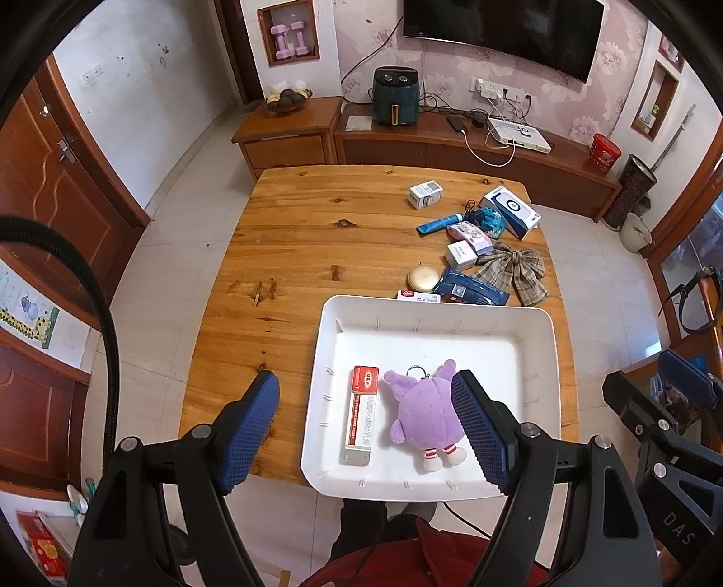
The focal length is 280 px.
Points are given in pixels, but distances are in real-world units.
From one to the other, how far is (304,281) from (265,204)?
0.697ft

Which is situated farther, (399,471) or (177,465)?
(399,471)

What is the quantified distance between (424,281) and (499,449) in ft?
1.172

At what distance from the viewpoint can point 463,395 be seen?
0.349 ft

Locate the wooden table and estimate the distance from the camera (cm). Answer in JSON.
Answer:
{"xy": [316, 225], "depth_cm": 48.6}

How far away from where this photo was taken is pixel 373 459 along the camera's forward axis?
315 millimetres

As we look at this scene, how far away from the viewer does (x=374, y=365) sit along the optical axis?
37.0 cm

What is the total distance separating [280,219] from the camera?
494mm

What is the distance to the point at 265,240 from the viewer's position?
0.471 metres

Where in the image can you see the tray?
(533, 316)

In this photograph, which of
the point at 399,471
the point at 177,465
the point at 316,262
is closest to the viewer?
the point at 177,465

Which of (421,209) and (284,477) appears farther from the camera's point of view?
(421,209)

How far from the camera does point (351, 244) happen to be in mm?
467

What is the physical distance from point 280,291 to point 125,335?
49.40 inches

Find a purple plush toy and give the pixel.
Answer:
(427, 417)

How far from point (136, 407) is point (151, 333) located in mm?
360

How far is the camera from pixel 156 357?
97.8 centimetres

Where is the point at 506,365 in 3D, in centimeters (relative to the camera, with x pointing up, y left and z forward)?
(-9.4, -21.4, 36.1)

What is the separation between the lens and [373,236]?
18.70 inches

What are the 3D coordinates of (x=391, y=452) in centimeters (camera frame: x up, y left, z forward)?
(-19.5, -4.0, 31.8)
